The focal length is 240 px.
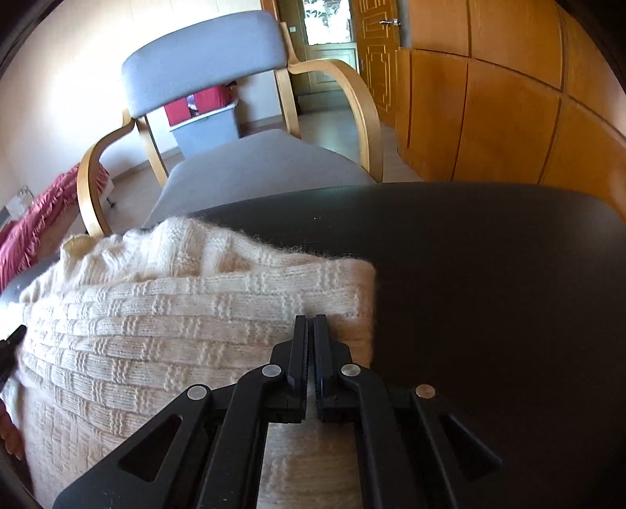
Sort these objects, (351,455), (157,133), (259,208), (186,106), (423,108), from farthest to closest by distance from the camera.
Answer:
(157,133) → (186,106) → (423,108) → (259,208) → (351,455)

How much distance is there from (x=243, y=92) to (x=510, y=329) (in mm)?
2340

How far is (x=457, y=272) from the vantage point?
0.145 m

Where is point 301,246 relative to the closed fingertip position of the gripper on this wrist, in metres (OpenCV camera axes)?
(-0.007, -0.048, 0.046)

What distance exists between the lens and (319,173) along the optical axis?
0.389 meters

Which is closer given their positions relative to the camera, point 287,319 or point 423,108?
point 287,319

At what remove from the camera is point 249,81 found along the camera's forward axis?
1.635 metres

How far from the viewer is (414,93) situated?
0.847 meters

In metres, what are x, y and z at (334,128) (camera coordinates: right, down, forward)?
(0.212, -1.106, 1.769)

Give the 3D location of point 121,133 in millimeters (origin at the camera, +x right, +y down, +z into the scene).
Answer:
(-441, -303, 378)

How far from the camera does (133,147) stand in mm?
1746

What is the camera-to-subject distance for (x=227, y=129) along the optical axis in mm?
1612

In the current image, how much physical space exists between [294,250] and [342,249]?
1.37 inches

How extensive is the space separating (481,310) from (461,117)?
2.860ft

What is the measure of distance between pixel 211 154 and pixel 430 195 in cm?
54.0

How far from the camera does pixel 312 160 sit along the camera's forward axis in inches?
16.76

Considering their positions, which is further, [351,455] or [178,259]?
[178,259]

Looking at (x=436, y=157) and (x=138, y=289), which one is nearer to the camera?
(x=138, y=289)

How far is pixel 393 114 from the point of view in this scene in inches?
57.70

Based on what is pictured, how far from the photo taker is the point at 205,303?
13.3cm

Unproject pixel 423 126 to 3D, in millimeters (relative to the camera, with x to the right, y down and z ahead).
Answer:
(530, -628, 899)

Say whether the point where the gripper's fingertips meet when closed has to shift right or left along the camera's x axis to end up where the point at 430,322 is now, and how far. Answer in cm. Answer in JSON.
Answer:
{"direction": "right", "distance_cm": 7.0}

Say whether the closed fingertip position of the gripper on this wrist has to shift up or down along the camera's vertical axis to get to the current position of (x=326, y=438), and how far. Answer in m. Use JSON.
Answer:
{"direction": "down", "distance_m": 0.040}

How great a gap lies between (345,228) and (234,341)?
0.115 m

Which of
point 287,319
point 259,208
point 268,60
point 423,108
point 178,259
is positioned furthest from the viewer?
point 423,108

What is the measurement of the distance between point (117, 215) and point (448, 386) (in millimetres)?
2060

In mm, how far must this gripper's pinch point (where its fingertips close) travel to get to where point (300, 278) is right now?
28
